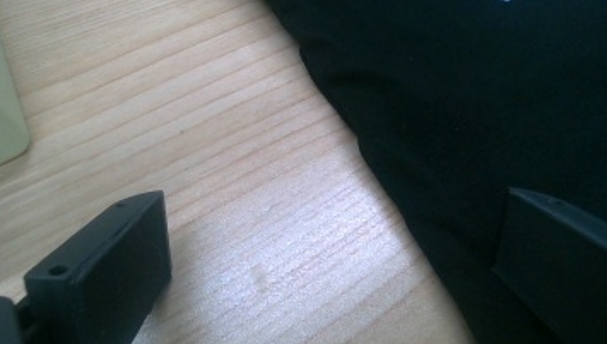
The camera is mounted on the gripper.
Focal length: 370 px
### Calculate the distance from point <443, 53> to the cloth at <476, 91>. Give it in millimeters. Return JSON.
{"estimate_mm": 20}

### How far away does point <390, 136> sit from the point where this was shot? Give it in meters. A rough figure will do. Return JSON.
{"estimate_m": 0.10}

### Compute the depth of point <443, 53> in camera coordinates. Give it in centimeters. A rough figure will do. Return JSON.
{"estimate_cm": 13}

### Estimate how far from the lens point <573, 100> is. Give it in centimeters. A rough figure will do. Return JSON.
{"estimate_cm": 11}

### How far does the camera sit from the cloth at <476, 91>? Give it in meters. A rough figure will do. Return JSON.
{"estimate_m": 0.12}

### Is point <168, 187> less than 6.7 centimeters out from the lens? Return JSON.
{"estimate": false}

